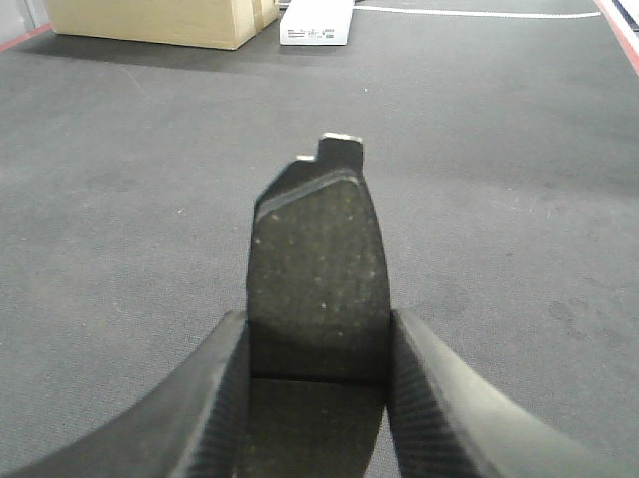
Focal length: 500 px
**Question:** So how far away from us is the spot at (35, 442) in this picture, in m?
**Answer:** around 0.376 m

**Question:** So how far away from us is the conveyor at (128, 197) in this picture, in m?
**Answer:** around 0.617 m

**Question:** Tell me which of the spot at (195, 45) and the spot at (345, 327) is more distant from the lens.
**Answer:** the spot at (195, 45)

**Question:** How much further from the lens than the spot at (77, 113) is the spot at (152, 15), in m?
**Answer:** around 0.206 m

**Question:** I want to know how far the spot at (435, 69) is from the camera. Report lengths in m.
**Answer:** around 0.905 m

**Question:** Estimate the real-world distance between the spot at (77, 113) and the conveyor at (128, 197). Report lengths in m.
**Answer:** around 0.293 m

